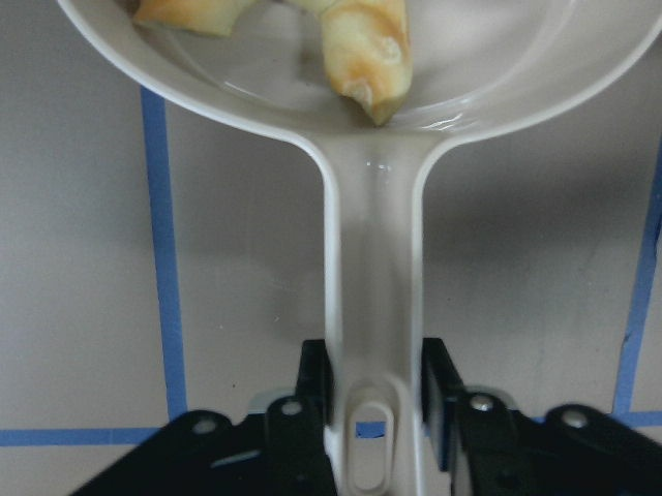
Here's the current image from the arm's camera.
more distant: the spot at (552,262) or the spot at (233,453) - The spot at (552,262)
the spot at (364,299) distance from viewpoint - 15.3 cm
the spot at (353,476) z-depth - 15.6 cm
